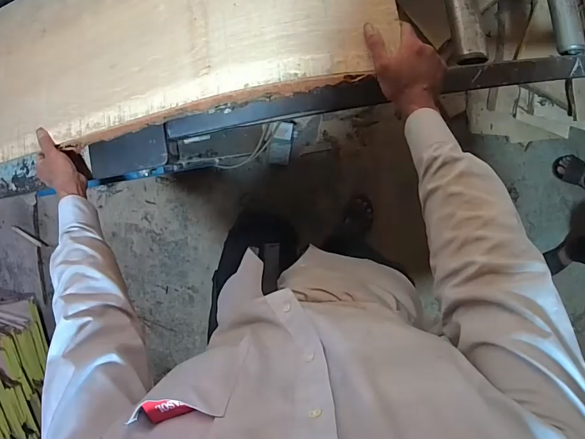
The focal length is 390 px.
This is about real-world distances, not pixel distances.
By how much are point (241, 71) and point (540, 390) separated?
0.53 meters

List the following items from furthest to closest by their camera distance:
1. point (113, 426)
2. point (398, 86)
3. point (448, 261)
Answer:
point (398, 86) → point (448, 261) → point (113, 426)

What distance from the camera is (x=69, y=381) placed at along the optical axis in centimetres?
31.1

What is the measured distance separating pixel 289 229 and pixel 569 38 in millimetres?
1077

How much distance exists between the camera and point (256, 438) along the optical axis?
0.24 metres

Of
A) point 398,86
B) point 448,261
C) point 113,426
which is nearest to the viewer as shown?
point 113,426

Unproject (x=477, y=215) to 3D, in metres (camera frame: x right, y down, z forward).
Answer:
(0.204, 0.000, 0.402)

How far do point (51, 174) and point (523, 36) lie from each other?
1396 mm

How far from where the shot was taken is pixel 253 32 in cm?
52.3

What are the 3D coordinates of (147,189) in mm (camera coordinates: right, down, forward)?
(-603, -111, 1545)

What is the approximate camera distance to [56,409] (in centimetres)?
28.6

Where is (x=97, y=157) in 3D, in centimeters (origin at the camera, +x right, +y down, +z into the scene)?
(-34.1, -9.7, 61.7)

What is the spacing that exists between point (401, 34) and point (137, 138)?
1.449ft

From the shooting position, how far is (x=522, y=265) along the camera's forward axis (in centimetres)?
35.2

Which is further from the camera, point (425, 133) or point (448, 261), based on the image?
point (425, 133)

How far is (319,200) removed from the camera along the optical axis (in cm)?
143.9

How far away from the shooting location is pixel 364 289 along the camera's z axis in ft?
1.70

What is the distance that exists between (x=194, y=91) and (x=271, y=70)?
0.400 ft

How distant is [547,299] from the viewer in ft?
1.03

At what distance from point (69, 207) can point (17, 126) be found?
25.5 centimetres

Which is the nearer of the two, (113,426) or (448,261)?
(113,426)

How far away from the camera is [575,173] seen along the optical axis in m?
1.27
